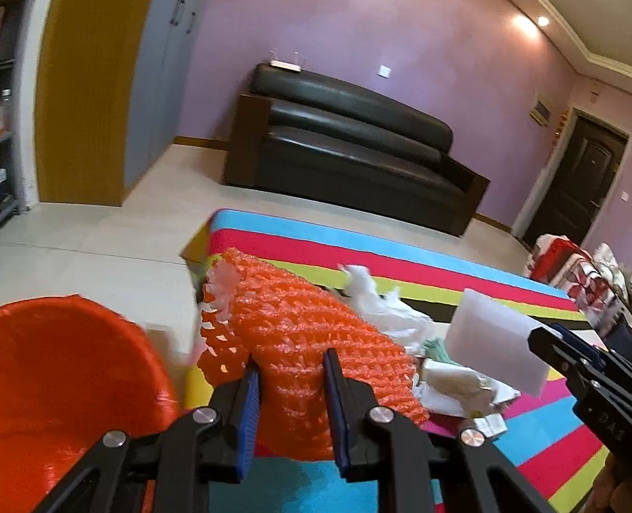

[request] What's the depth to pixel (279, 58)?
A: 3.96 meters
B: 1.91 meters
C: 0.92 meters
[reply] B: 1.91 meters
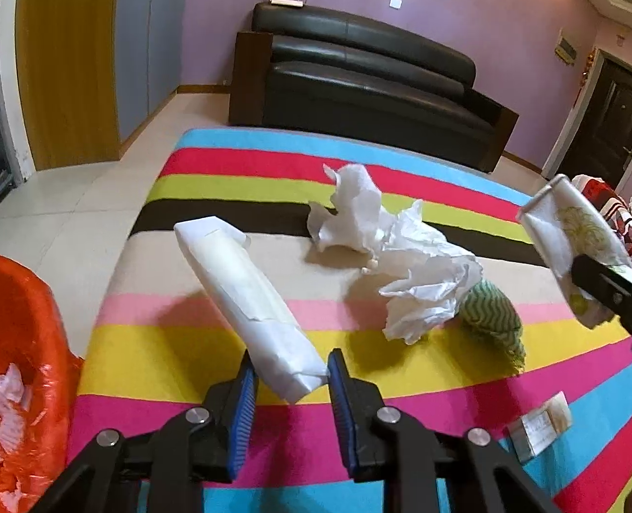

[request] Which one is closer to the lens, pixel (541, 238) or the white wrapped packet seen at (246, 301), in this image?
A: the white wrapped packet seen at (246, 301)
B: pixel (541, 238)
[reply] A: the white wrapped packet seen at (246, 301)
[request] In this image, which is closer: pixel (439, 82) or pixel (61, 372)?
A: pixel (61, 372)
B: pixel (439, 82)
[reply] A: pixel (61, 372)
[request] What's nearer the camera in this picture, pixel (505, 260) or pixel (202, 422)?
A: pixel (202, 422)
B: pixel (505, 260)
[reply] A: pixel (202, 422)
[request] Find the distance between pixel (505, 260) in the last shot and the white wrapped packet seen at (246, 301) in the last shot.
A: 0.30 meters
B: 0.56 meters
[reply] A: 0.30 meters
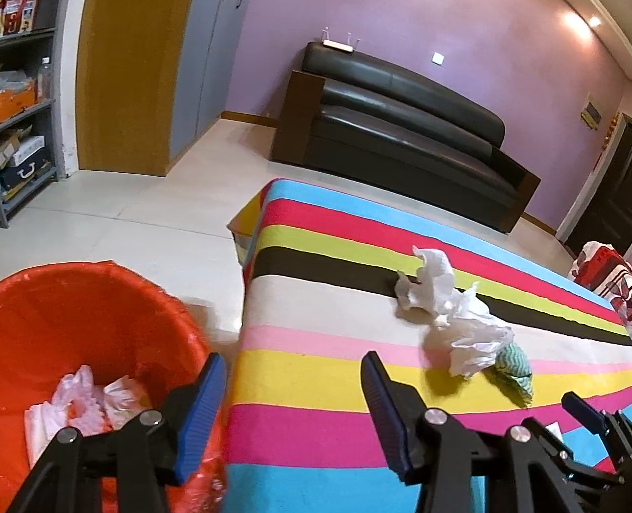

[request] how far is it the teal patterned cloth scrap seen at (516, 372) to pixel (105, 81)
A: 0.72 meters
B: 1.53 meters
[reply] B: 1.53 meters
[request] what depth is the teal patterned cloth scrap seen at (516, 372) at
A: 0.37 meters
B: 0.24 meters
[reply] B: 0.24 meters
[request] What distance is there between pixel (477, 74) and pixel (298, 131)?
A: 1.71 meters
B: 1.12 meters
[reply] A: 1.71 meters
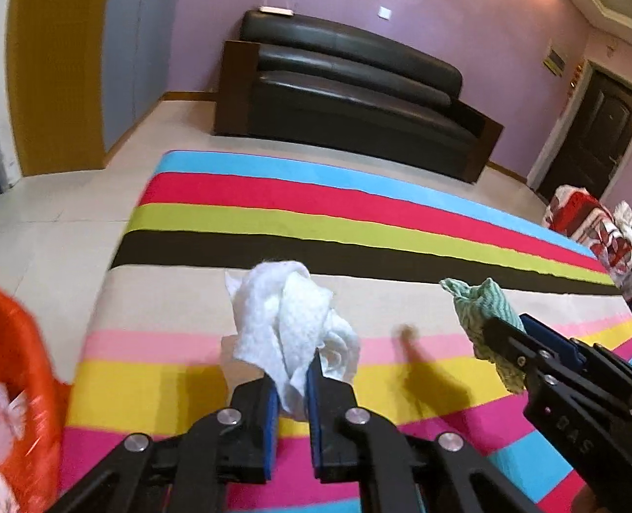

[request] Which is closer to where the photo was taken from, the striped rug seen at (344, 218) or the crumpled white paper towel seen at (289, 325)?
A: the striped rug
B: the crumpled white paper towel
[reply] B: the crumpled white paper towel
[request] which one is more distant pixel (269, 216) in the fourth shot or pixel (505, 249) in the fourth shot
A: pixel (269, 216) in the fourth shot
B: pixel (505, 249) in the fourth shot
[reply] B: pixel (505, 249) in the fourth shot
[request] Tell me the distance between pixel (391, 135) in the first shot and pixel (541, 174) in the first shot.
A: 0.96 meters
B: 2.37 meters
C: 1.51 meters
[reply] B: 2.37 meters
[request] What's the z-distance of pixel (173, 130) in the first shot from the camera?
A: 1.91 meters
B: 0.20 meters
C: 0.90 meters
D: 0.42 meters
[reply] A: 1.91 meters
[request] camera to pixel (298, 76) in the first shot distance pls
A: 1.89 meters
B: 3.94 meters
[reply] A: 1.89 meters
